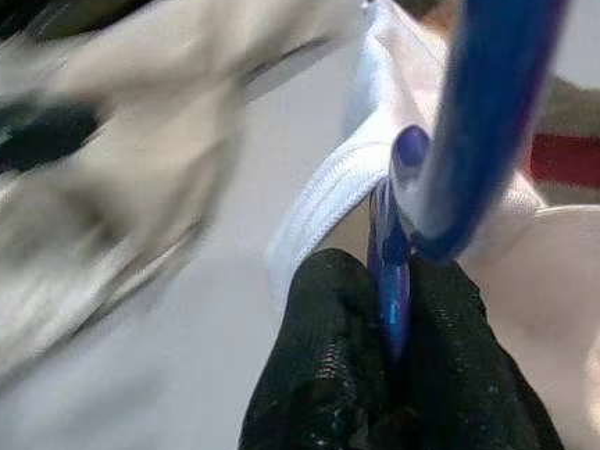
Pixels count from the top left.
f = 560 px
Can you tell how far the hook located at (502, 46) is from the camera?
[A] 59 mm
[B] 86 mm
Answer: [A]
Can you tell how far the point at (75, 232) is from the camera?
[A] 771 mm
[B] 368 mm
Answer: [B]
Can you tell how far the point at (527, 95) is from the camera?
[A] 111 mm
[B] 62 mm
[C] 360 mm
[D] 200 mm
Answer: [B]
Can you tell how far the point at (168, 70) is from the camera?
[A] 989 mm
[B] 453 mm
Answer: [B]
Can you tell how far the point at (509, 60) is from the camera?
[A] 60 mm
[B] 106 mm
[C] 338 mm
[D] 190 mm
Answer: [A]
